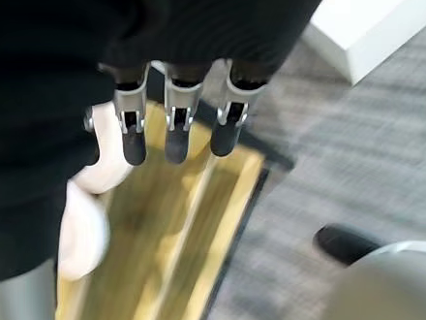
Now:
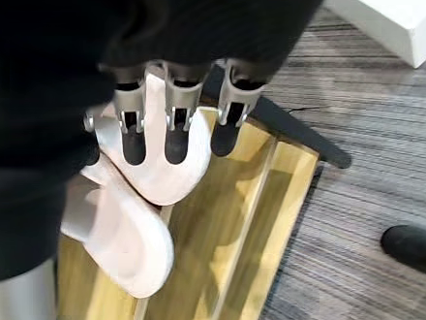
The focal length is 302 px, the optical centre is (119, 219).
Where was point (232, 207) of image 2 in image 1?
[178, 200]
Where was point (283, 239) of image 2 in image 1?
[229, 232]
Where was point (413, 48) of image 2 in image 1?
[350, 66]
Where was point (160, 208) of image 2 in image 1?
[97, 197]
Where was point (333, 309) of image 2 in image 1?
[273, 297]
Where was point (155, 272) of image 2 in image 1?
[89, 254]
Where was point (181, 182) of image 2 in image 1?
[116, 174]
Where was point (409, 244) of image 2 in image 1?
[336, 242]
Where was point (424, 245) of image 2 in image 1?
[348, 243]
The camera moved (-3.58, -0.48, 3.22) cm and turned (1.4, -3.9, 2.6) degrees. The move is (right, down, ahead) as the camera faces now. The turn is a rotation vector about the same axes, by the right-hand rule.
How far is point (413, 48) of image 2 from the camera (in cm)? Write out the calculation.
Match in image 1: (350, 66)
Lens distortion: too large to triangulate
Estimated depth ≈ 42.3 cm
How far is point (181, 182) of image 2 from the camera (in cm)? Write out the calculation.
Match in image 1: (116, 174)
Lens distortion: small
With the camera's turn undone = (116, 174) rotated by (-1.4, 3.9, -2.6) degrees = (135, 181)
Parallax in x = 135 - 181 = -46 px
Pixels from centre = 135 - 119 = 16 px
Depth = (focal length * move right - pixels from centre * move ahead) / parallax = (302 * (-3.58) - 16 * 3.22) / (-46) = (-1081.16 - 51.52) / (-46) = -1132.68 / (-46) = 24.6 cm
